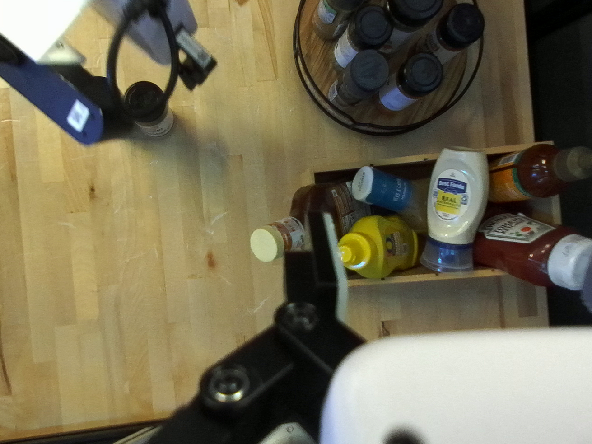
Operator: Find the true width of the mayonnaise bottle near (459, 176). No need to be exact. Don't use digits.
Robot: Six centimetres.
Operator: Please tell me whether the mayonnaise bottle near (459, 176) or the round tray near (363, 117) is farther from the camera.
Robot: The round tray.
